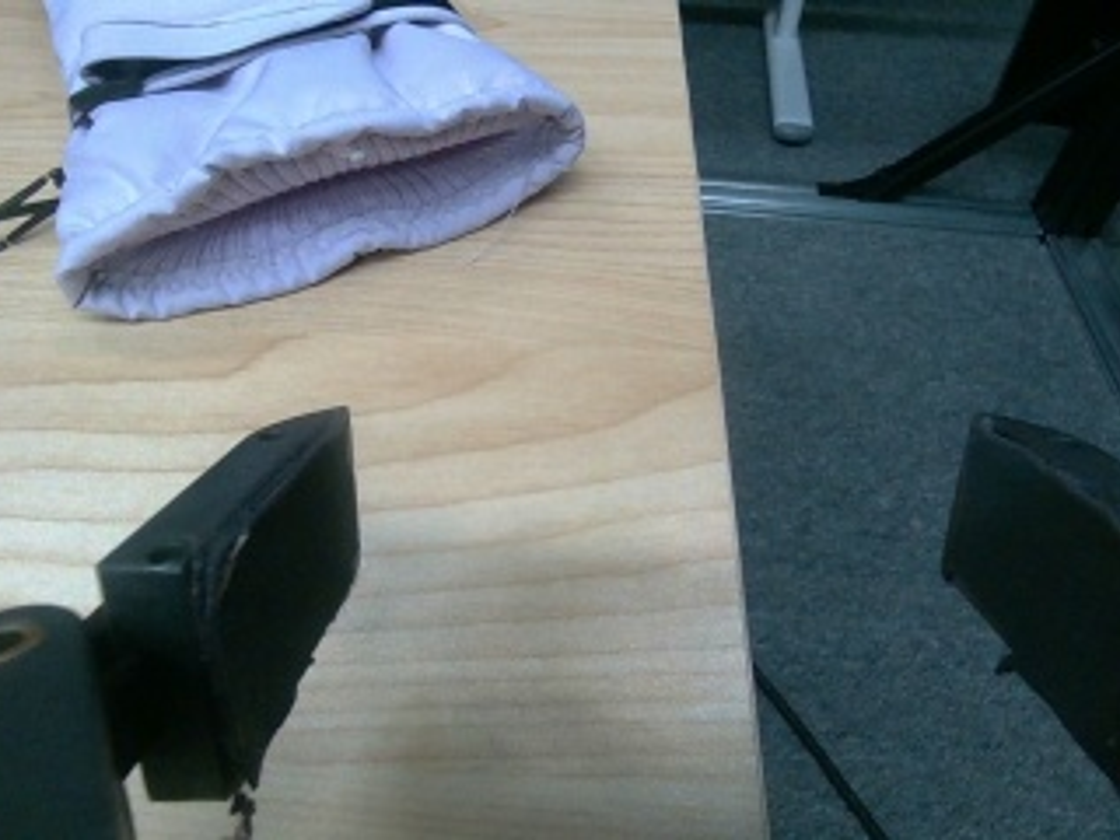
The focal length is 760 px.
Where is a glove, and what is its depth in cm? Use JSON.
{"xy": [306, 131], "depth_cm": 15.3}
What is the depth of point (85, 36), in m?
0.18
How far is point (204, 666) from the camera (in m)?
0.06
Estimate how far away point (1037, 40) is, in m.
1.18
